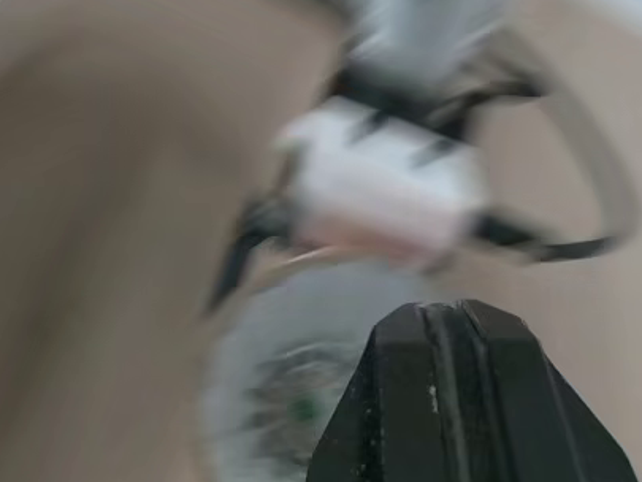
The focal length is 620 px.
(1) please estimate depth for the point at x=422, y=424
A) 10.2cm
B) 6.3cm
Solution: B)
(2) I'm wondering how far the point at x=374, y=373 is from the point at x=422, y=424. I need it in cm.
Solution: 1.0cm
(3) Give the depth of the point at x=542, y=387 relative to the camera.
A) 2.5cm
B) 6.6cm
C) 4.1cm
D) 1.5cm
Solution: B)
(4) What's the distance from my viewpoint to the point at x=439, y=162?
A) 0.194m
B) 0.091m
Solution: A)
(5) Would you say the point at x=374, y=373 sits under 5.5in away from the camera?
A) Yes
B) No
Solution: A)
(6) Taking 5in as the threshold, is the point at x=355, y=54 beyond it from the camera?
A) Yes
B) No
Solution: A)
